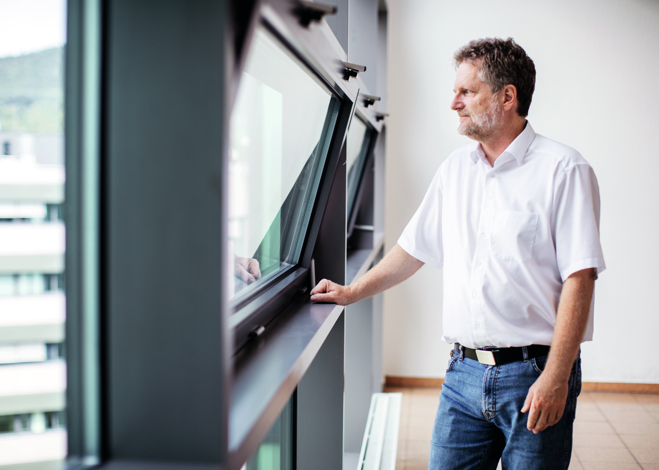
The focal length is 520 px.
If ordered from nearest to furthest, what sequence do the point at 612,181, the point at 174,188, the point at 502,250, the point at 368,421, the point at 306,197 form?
the point at 174,188 < the point at 502,250 < the point at 306,197 < the point at 368,421 < the point at 612,181

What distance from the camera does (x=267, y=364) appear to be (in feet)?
3.50

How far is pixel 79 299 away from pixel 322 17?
2.20 feet

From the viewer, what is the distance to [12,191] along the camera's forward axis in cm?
65

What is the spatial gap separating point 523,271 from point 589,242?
0.20 metres

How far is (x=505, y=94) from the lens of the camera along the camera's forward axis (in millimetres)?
1687

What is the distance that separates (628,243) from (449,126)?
170 cm

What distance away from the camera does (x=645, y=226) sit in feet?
13.3

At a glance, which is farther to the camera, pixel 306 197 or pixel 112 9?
pixel 306 197

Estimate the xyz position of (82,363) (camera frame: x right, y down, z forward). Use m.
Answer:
(-0.35, 0.18, 0.72)

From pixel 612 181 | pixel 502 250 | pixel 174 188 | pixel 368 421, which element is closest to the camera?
pixel 174 188

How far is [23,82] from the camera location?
660mm

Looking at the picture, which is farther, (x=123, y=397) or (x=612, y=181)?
(x=612, y=181)

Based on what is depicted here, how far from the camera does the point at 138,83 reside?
682 mm

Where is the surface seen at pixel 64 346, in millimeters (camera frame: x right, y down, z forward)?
(-371, 156, 722)

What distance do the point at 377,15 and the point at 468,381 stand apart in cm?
284

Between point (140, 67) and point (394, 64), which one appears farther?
point (394, 64)

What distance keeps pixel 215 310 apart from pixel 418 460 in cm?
285

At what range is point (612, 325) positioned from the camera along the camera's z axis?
4152 mm

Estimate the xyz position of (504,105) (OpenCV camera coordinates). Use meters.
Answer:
(0.57, -0.42, 1.68)

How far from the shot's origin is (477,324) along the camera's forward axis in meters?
1.62

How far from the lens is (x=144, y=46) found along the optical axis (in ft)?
2.22

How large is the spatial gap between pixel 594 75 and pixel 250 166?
3.70 metres
